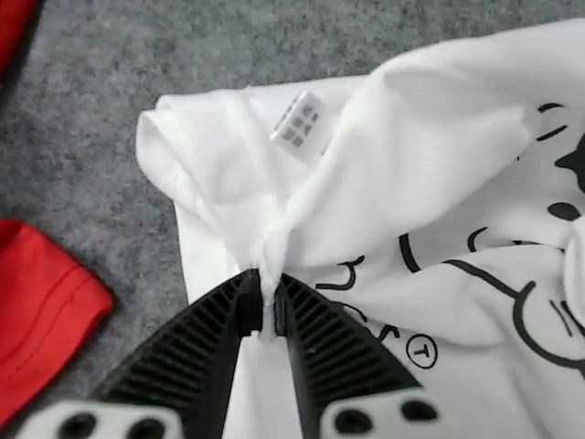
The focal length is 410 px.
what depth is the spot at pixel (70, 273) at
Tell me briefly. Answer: Roughly 14.6 cm from the viewpoint.
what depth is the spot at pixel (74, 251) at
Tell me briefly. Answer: Roughly 15.1 cm from the viewpoint.
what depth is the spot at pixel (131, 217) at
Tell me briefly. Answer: Roughly 15.0 cm from the viewpoint.
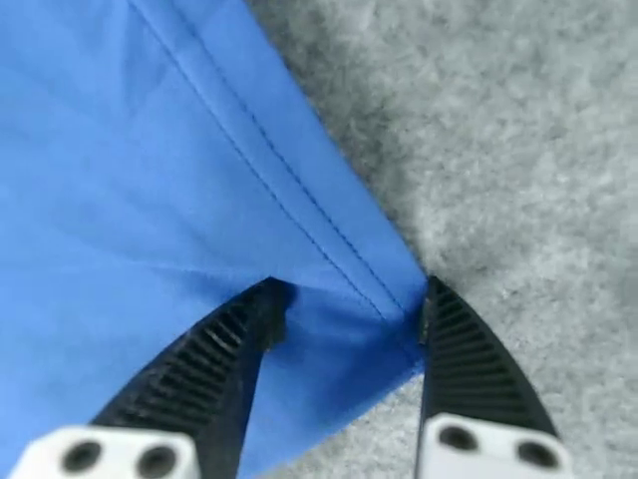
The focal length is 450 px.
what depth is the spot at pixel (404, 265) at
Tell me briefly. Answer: Roughly 11.4 cm from the viewpoint.
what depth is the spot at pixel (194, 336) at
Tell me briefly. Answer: Roughly 10.0 cm from the viewpoint.
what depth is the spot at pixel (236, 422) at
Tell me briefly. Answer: Roughly 9.7 cm from the viewpoint.
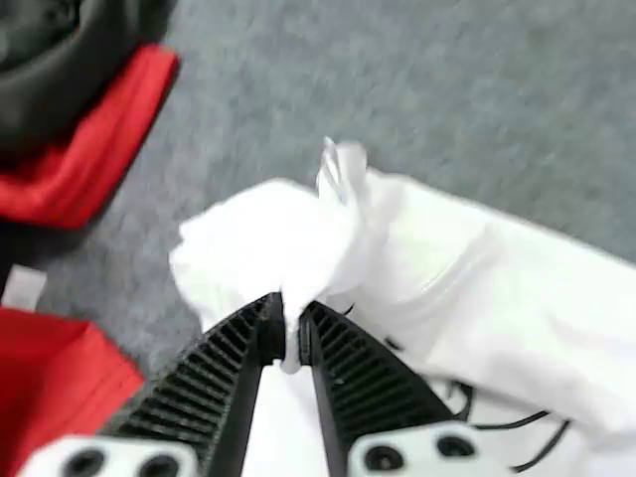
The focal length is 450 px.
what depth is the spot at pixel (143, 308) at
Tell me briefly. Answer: Roughly 20.9 cm from the viewpoint.
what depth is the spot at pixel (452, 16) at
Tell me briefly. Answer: Roughly 25.6 cm from the viewpoint.
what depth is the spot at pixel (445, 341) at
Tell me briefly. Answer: Roughly 19.7 cm from the viewpoint.
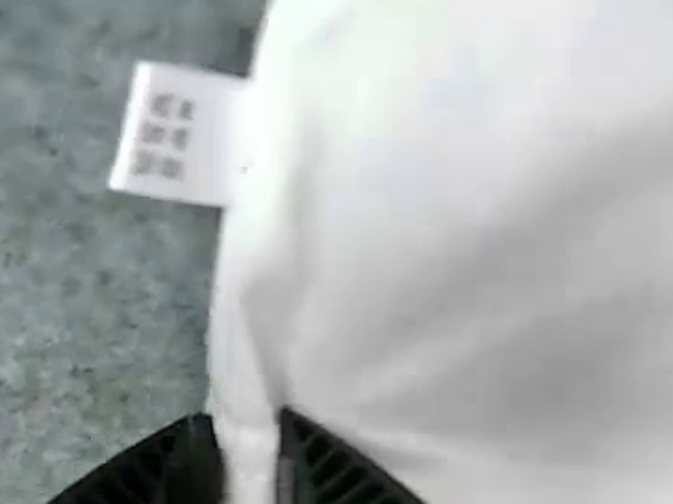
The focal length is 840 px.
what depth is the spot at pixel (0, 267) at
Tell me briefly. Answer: Roughly 11.3 cm from the viewpoint.
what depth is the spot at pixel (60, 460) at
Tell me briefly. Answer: Roughly 12.4 cm from the viewpoint.
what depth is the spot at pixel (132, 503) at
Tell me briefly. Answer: Roughly 10.5 cm from the viewpoint.
